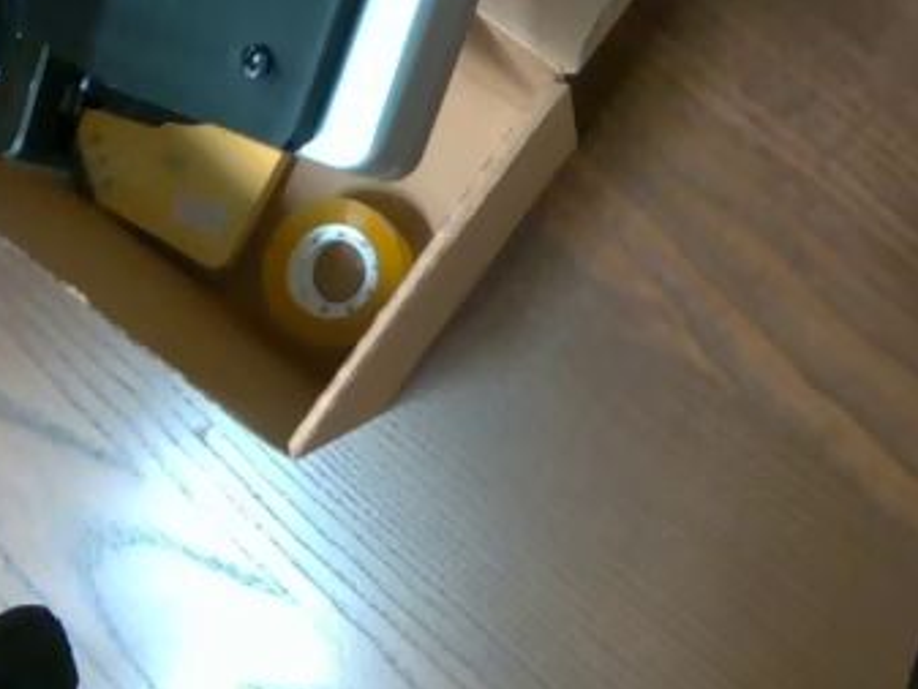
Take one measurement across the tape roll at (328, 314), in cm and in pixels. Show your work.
Actual size ≈ 5.6 cm
Edge pixels: (286, 328), (373, 209)
Apparent size = sqrt((373 - 286)^2 + (328 - 209)^2) = 147 px
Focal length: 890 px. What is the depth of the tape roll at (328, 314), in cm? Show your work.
Depth = focal length * actual size / apparent size = 890 * 5.6 / 147 = 33.9 cm
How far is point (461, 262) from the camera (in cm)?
28.3
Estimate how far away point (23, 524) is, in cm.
38.2
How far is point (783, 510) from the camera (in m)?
0.336
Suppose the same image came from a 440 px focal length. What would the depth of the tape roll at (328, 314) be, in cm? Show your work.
Depth = focal length * actual size / apparent size = 440 * 5.6 / 147 = 16.8 cm
